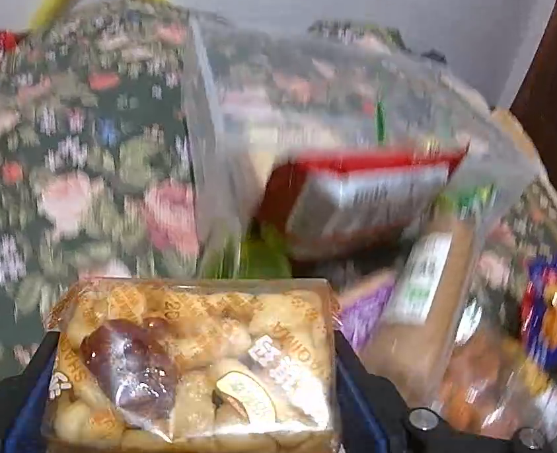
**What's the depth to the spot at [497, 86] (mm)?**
2000 mm

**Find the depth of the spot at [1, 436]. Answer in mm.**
58 mm

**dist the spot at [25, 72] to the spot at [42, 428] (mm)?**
428 mm

